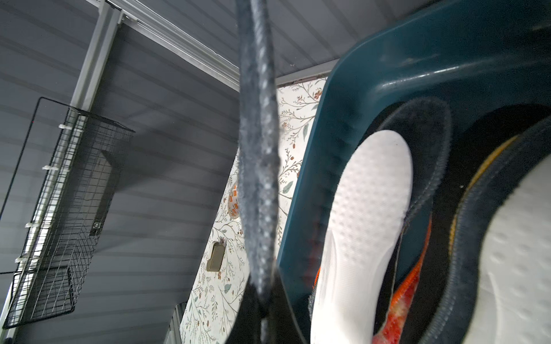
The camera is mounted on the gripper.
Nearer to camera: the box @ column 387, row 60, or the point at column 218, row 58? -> The box @ column 387, row 60
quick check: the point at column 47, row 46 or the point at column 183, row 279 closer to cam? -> The point at column 47, row 46
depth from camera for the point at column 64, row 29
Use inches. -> About 16.3 inches
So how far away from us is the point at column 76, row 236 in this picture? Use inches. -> About 18.6 inches
